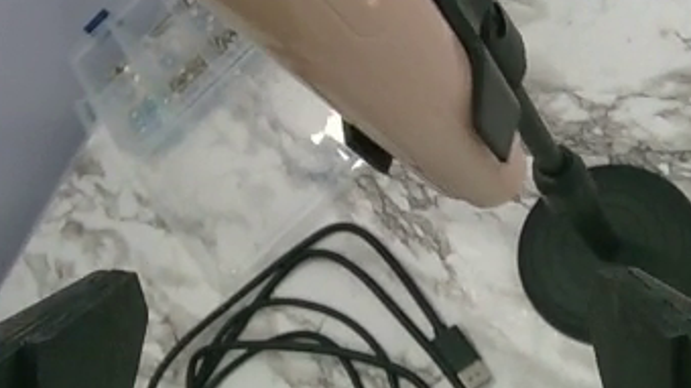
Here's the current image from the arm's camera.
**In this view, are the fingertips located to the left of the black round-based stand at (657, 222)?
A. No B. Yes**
B

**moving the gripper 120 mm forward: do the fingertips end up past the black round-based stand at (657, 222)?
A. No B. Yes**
A

